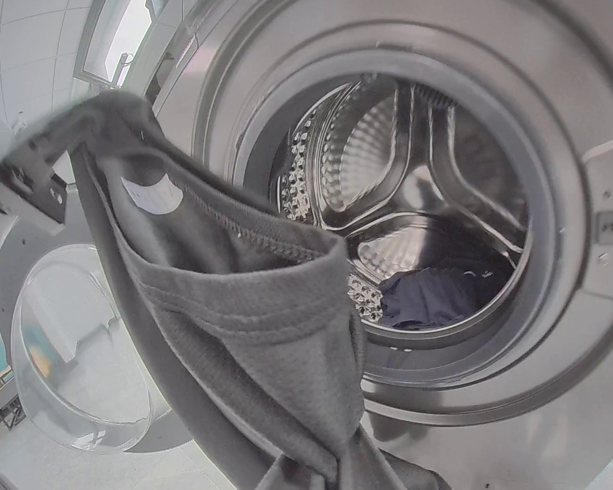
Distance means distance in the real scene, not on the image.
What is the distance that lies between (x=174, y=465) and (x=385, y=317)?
0.764 m

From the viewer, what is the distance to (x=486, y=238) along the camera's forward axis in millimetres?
376

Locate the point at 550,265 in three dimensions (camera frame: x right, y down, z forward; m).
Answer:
(0.158, 0.007, 0.115)

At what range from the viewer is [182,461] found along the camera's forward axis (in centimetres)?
50.8

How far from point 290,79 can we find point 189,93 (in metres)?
0.146

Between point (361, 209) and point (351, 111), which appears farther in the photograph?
point (361, 209)

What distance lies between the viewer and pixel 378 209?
488mm

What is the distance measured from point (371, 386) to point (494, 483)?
26.6cm

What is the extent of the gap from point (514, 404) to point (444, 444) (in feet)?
0.418

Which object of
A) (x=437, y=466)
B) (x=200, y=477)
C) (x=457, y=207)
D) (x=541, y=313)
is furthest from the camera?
(x=200, y=477)

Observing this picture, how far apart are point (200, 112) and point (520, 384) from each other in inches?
16.83

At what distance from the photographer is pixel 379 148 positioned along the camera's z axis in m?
0.443

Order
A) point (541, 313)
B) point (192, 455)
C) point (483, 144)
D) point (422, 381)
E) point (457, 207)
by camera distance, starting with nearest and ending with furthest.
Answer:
point (541, 313), point (422, 381), point (483, 144), point (457, 207), point (192, 455)

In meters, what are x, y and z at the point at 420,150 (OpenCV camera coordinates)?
(0.191, -0.167, 0.385)

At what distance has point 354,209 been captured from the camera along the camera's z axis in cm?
53.3

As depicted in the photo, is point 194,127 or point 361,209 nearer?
point 194,127

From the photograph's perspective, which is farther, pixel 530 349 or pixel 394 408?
pixel 394 408

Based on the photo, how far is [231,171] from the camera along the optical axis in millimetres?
263

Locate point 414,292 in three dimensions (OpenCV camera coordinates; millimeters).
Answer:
(162, 68, 341)

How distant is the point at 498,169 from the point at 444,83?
31.4 cm

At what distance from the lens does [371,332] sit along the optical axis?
0.312 m

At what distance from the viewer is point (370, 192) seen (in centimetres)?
48.8

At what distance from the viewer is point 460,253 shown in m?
0.414
